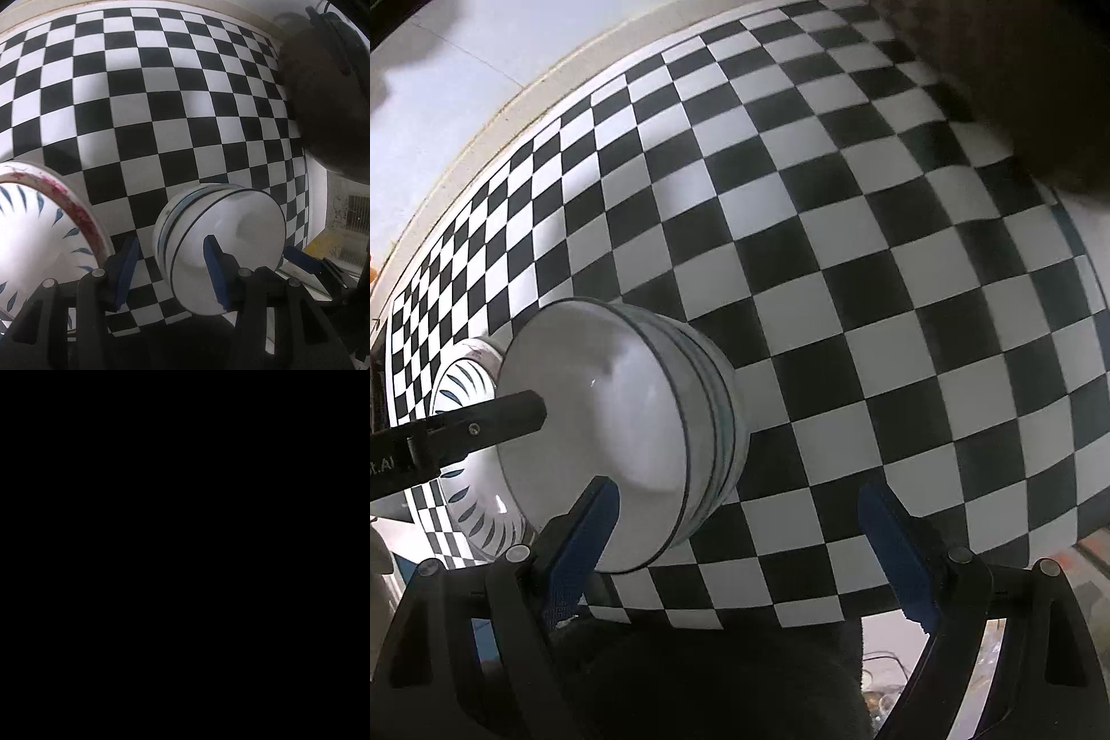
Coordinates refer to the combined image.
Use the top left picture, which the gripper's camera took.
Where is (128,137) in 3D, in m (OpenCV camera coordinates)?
(-0.063, -0.054, 0.184)

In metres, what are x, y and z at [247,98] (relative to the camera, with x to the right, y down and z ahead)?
(0.106, -0.143, 0.250)

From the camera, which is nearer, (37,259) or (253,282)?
(253,282)

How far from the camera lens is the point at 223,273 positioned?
0.08m

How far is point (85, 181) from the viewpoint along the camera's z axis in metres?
0.17

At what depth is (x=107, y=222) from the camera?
0.18 metres

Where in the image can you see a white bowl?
[239,222]

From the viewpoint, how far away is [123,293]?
72mm

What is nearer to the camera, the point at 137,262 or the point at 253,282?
the point at 253,282

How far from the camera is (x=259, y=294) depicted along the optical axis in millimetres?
62

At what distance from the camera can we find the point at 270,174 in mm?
273

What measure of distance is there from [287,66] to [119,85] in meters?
0.32

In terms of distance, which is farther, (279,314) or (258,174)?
(258,174)

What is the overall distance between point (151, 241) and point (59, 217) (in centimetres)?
10.9

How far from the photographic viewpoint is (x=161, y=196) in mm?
202

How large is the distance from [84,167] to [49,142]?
0.175 feet

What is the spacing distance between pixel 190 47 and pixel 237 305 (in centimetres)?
30.4

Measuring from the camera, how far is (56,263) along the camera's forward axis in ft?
0.45

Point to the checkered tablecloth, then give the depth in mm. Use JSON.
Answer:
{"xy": [139, 114], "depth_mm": 187}
